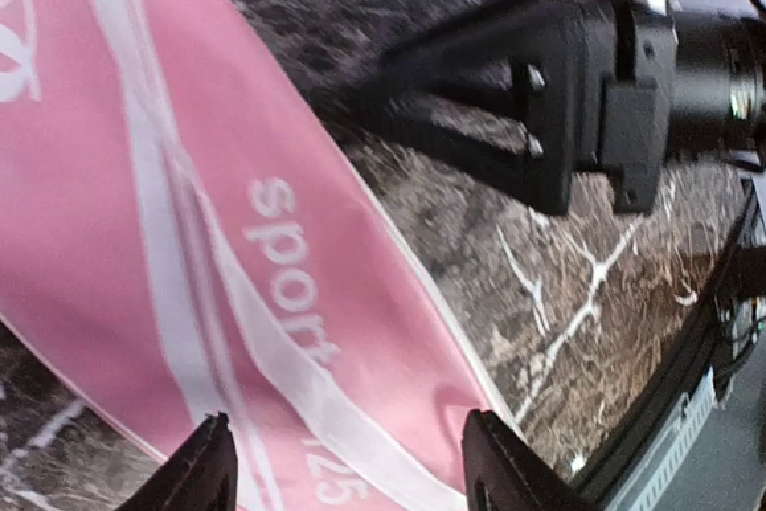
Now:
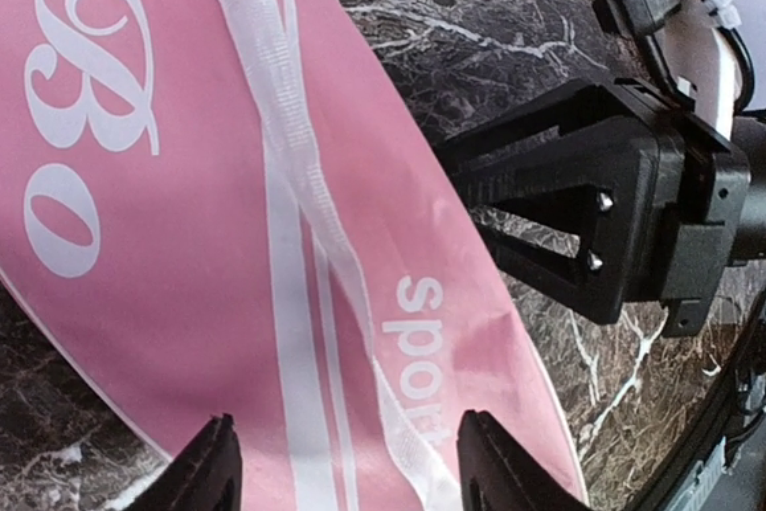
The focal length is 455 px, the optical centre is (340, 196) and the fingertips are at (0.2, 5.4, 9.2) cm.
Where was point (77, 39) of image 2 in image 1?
out of view
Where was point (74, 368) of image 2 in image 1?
out of view
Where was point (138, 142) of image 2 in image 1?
[23, 92]
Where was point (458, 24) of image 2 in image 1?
out of view
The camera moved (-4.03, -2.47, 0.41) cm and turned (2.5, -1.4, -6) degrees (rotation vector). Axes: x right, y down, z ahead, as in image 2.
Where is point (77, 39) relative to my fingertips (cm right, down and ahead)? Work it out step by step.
Same point in image 1: out of view, so can't triangulate
Estimated depth ≈ 12.3 cm
Right of the camera ≈ -8.4 cm
Down from the camera ≈ -5.0 cm
From the fingertips = (right, down, depth) - fingertips = (-8.4, -5.0, 12.3) - (0.2, 5.4, 9.2) = (-8.6, -10.4, 3.1) cm
Between the fingers? no
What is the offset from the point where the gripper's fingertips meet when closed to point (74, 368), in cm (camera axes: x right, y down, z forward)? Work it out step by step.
Same point in image 1: out of view, so can't triangulate
Estimated depth ≈ 12.8 cm
Right of the camera ≈ -9.0 cm
Down from the camera ≈ 5.8 cm
From the fingertips = (right, down, depth) - fingertips = (-9.0, 5.8, 12.8) - (0.2, 5.4, 9.2) = (-9.2, 0.4, 3.6) cm
Between the fingers? no
